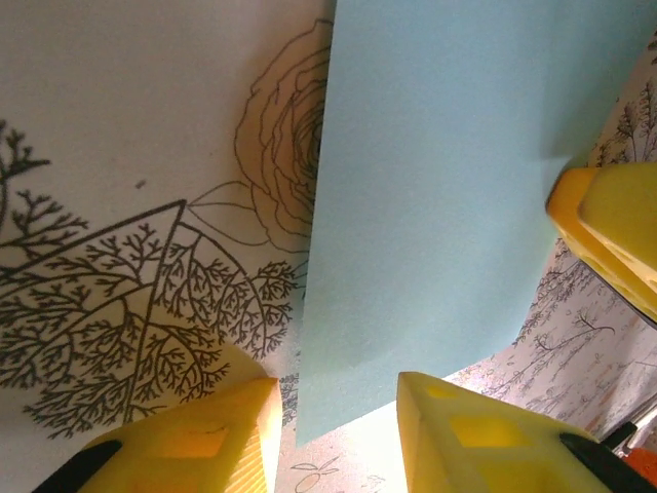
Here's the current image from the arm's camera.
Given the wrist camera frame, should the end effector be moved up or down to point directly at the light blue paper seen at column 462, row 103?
Up

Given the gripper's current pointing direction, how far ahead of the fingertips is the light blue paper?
1.7cm

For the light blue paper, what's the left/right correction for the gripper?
Right 2.5cm

